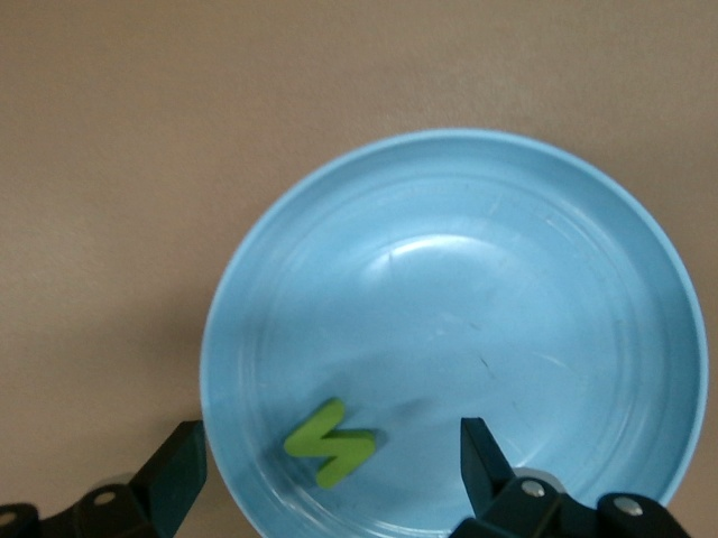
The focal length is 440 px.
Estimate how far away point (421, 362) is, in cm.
19.0
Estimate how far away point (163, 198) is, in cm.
18.7
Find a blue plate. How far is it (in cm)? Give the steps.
Position in the image: (444, 277)
Endpoints: (201, 368), (695, 294)
Size in the image = √((695 − 201)² + (368 − 294)²) = 500 px
True size ≈ 19.1 cm
Depth = focal length × true size ÷ size in the image = 440 × 19.1 ÷ 500 = 16.8 cm
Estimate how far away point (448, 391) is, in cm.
19.0
